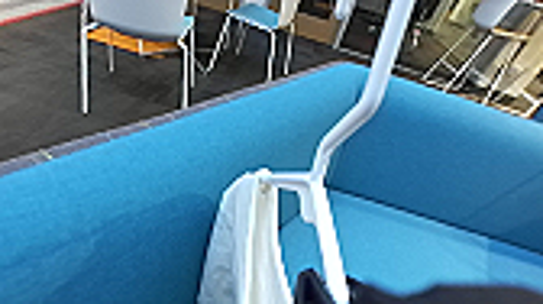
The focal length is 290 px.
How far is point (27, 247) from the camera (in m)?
0.254
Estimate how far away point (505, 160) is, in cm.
73.8
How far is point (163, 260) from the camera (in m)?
0.392
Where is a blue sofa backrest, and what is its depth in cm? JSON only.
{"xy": [441, 160], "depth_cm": 76.7}
